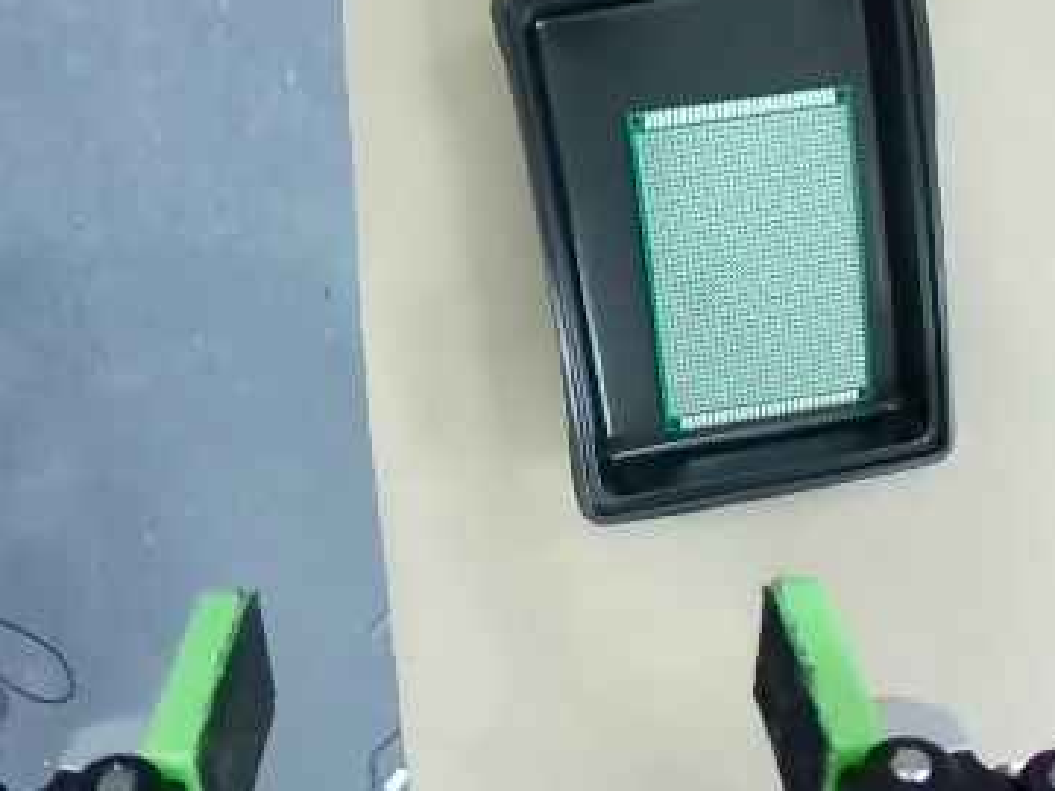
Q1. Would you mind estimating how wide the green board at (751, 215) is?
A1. 8.0cm.

